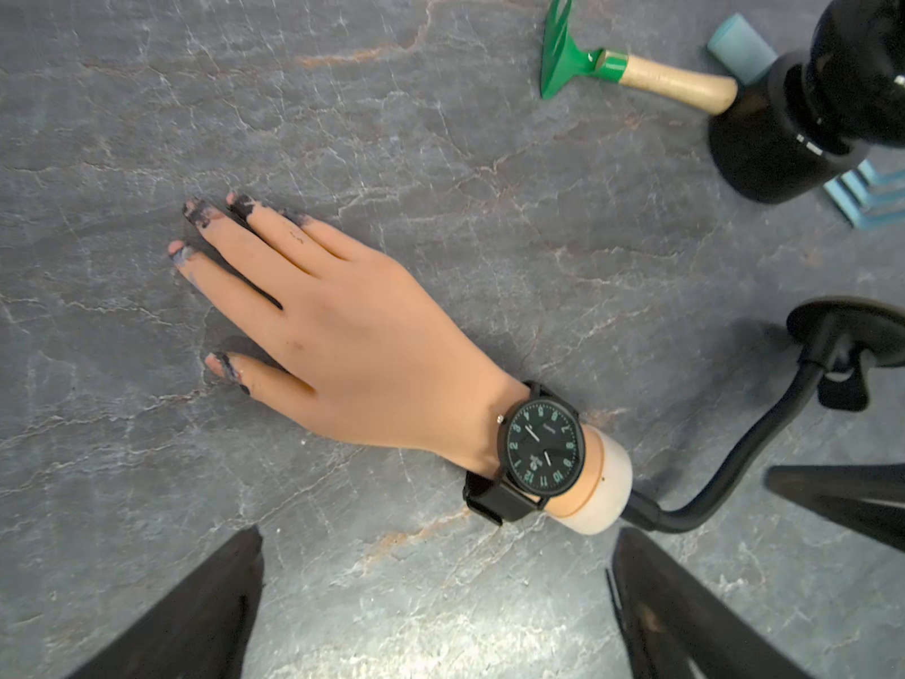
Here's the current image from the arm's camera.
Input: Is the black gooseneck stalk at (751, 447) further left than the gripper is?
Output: No.
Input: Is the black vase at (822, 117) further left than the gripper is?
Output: No.
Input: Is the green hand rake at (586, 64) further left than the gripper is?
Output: No.
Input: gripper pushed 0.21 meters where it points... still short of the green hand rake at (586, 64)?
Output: Yes.
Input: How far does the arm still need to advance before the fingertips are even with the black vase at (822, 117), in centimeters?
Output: 21.7 centimeters along the approach axis.
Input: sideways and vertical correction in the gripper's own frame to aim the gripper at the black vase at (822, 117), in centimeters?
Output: Shift 25.5 centimeters right and 9.4 centimeters up.
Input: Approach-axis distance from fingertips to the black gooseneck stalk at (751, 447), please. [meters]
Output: 0.106 meters.
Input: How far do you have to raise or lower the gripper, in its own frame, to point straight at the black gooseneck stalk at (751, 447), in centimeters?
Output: Move 6.5 centimeters down.
